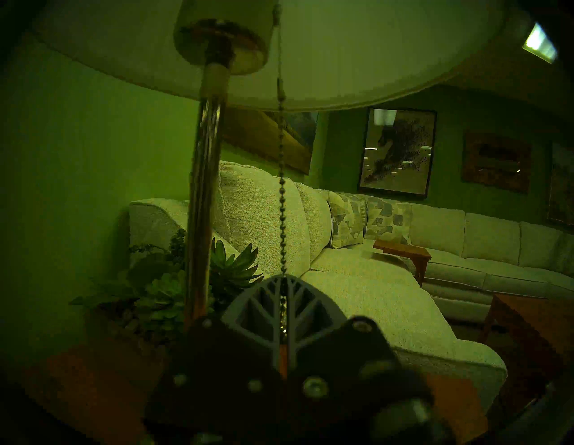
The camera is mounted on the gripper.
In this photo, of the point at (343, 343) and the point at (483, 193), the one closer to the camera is the point at (343, 343).
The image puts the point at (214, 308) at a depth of 274 mm.
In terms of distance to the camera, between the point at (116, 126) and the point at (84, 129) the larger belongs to the point at (116, 126).
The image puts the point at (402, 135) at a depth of 2382 mm.
